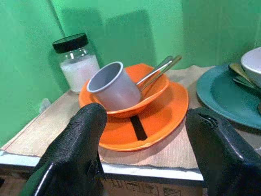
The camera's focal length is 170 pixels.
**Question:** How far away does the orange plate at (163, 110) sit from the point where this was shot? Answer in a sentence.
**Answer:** In this image, the depth of the orange plate at (163, 110) is roughly 12.5 in.

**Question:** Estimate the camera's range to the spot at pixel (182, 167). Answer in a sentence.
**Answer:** Measured from the camera, the spot at pixel (182, 167) is 9.0 in away.

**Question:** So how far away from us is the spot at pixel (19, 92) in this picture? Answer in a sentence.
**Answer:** Along the camera's viewing axis, the spot at pixel (19, 92) is 15.1 in out.

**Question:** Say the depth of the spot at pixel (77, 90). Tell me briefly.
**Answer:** The spot at pixel (77, 90) sits 18.6 in from the camera.

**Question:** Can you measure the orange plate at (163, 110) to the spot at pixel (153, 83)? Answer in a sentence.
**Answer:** In the real scene, the orange plate at (163, 110) and the spot at pixel (153, 83) are separated by 2.4 in, point to point.

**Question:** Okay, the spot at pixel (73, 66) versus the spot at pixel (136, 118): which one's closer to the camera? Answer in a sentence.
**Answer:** For the spot at pixel (73, 66) versus the spot at pixel (136, 118), closer to the camera is the spot at pixel (136, 118).

